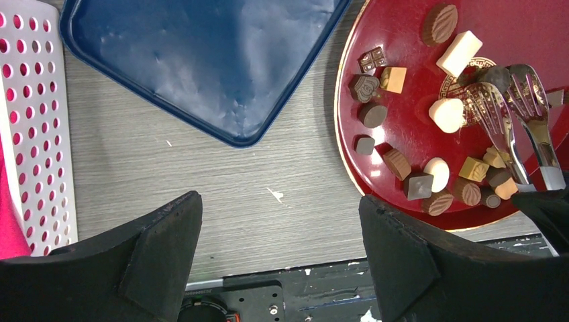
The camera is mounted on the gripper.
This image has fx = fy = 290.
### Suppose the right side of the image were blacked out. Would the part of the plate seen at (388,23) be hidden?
yes

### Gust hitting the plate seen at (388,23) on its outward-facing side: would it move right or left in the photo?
left

